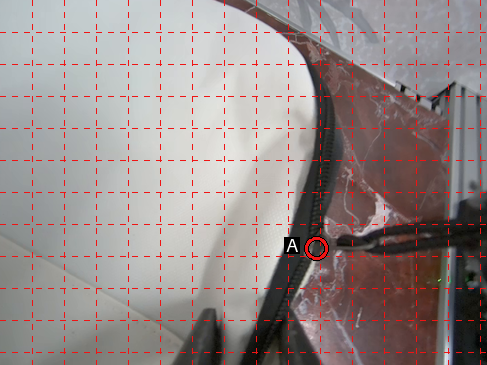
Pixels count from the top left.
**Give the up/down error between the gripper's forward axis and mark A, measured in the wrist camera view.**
In the end effector frame, the vertical misalignment between the approach axis and mark A is 3.4cm up.

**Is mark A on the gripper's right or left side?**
Compared with the jaws, mark A is off to the right.

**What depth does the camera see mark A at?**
From the lens, mark A is about 8.2cm away.

